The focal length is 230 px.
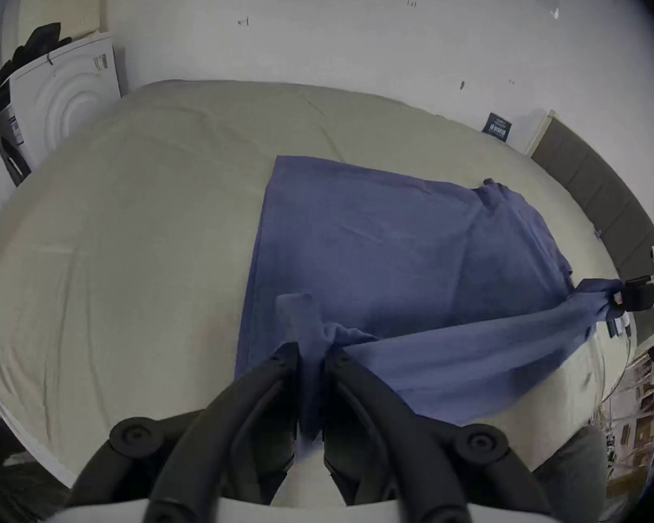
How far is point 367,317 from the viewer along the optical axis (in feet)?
0.706

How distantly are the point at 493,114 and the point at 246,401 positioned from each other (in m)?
1.411

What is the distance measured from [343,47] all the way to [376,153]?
68.7 centimetres

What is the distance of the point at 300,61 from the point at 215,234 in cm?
90.4

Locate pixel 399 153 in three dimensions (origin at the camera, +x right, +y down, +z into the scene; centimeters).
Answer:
(15.3, -22.1, 43.0)

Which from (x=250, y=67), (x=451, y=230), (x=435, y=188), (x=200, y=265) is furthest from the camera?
(x=250, y=67)

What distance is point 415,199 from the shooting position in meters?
0.325

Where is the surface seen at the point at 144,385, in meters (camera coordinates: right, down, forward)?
(-0.154, 0.110, 0.139)

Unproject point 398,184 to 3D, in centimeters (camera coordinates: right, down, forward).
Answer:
(11.4, -11.9, 33.8)

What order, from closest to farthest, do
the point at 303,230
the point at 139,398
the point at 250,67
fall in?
the point at 139,398, the point at 303,230, the point at 250,67

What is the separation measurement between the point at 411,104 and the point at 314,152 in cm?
81.7

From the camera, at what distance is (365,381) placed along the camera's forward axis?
7.8cm

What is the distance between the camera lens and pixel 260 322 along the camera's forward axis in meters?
0.194

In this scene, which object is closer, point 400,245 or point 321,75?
point 400,245

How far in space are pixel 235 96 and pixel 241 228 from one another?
21.06 inches

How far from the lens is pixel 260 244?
0.238 metres

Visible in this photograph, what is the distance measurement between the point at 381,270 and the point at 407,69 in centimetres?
98.3

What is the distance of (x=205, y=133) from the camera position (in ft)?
1.157

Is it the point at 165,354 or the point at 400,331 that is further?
the point at 400,331

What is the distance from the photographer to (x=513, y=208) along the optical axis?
14.57 inches

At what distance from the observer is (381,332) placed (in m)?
0.210

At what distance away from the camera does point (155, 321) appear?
17.1 centimetres

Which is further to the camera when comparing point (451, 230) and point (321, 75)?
point (321, 75)
